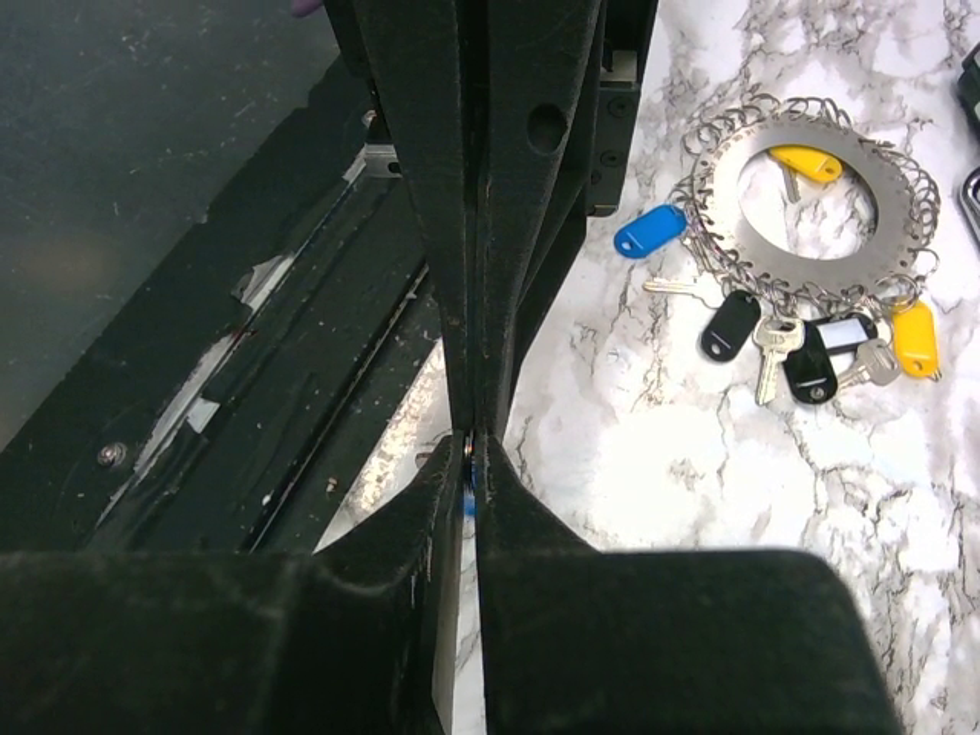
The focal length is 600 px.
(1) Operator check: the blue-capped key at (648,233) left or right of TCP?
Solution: Right
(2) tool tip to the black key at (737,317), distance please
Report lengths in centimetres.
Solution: 23.0cm
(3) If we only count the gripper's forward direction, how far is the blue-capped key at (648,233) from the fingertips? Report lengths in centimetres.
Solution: 20.3cm
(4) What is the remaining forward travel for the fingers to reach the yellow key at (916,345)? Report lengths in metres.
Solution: 0.138m
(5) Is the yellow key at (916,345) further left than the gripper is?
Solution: No
